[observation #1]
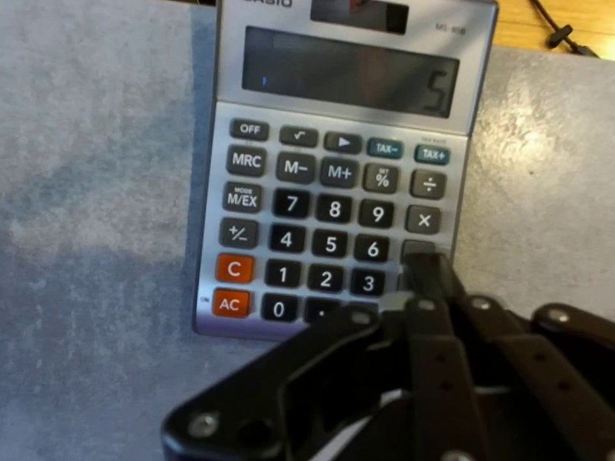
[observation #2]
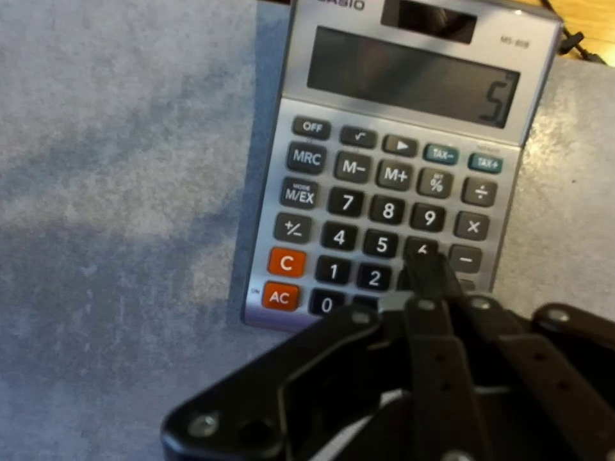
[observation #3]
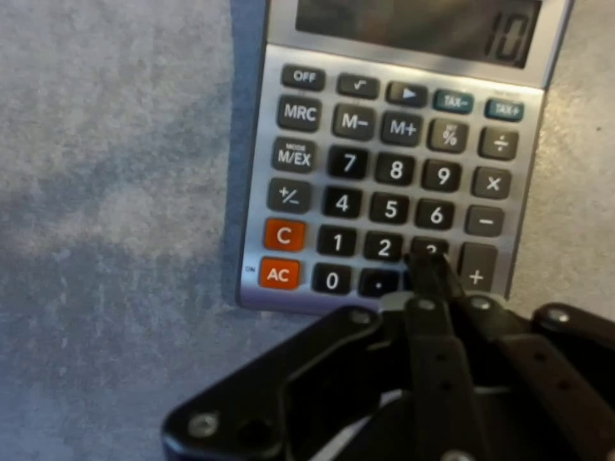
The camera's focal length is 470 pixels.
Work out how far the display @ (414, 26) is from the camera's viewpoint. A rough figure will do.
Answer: 16 centimeters
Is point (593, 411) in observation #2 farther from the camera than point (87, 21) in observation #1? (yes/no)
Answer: No
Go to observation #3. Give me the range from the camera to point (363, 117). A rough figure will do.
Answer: 16 centimeters
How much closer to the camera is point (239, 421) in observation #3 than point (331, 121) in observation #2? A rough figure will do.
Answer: 10 centimeters
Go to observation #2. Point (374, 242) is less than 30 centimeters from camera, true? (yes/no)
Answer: Yes
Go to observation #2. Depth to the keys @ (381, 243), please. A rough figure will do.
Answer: 19 centimeters
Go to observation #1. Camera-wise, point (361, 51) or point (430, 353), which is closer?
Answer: Point (430, 353)
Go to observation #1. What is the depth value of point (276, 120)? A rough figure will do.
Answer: 18 centimeters
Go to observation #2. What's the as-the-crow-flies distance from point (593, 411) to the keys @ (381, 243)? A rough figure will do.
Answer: 12 centimeters
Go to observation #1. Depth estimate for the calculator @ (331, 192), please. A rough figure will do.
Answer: 19 centimeters
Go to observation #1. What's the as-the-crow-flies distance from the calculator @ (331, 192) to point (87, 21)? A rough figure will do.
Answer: 12 centimeters
